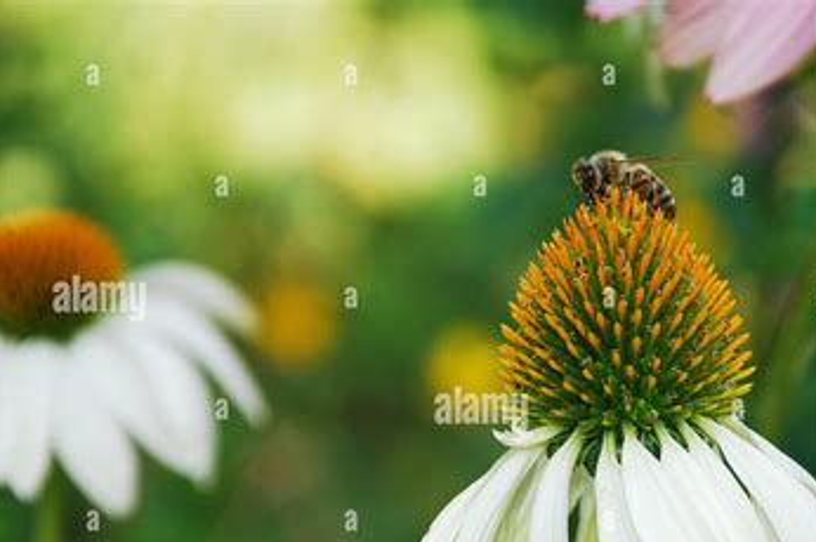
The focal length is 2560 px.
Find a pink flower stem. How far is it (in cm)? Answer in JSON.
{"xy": [812, 272], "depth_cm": 40.6}
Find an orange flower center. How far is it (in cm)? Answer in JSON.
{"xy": [623, 326], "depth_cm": 36.0}
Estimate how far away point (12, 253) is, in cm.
49.8
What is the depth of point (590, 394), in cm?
35.2
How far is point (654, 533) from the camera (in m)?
0.322
